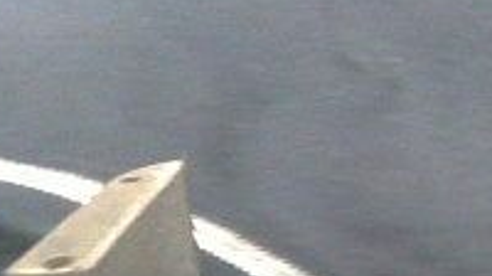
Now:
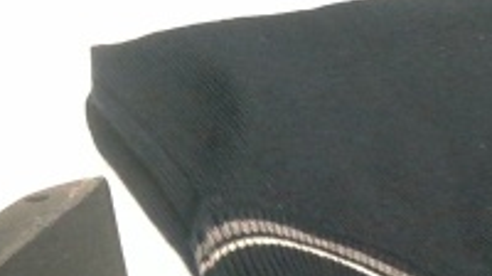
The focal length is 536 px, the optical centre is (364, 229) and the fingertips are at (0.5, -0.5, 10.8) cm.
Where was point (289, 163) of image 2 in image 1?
[8, 99]
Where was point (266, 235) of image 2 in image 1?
out of view
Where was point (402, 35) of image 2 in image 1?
out of view
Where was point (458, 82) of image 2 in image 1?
[238, 10]
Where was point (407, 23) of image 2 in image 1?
out of view
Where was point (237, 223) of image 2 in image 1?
out of view
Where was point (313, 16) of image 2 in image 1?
out of view
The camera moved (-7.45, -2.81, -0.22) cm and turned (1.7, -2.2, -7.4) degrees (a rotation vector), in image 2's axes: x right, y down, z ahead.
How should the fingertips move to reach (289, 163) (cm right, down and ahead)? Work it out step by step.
Match in image 1: (8, 99)
Lens distortion: small
Without the rotation = (8, 99) rotated by (-1.7, 2.2, 7.4) degrees = (57, 77)
Shift in x = 57 - 289 = -232 px
Pixels from centre = 57 - 364 = -307 px
Depth = (focal length * move right - pixels from centre * move ahead) / shift = (536 * (-7.45) - (-307) * (-0.22)) / (-232) = (-3993.2 - 67.54) / (-232) = -4060.74 / (-232) = 17.5 cm
Right of the camera = (x - centre x) * depth / focal length = (289 - 364) * 17.5 / 536 = -2.4 cm
Down from the camera = (y - centre y) * depth / focal length = (163 - 229) * 17.5 / 536 = -2.2 cm
Offset = (right, down, depth) - fingertips = (-2.4, -2.2, 17.5) - (0.5, -0.5, 10.8) = (-2.9, -1.7, 6.7) cm
If I closed now, would that point be between the fingertips? no
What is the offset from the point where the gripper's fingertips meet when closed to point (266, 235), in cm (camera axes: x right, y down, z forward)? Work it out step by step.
Match in image 1: out of view, so can't triangulate
Depth ≈ 15.0 cm
Right of the camera = (x - centre x) * depth / focal length = (266 - 364) * 15.0 / 536 = -2.7 cm
Down from the camera = (y - centre y) * depth / focal length = (235 - 229) * 15.0 / 536 = 0.2 cm
Offset = (right, down, depth) - fingertips = (-2.7, 0.2, 15.0) - (0.5, -0.5, 10.8) = (-3.2, 0.7, 4.2) cm
If I closed now, would that point be between the fingertips? no
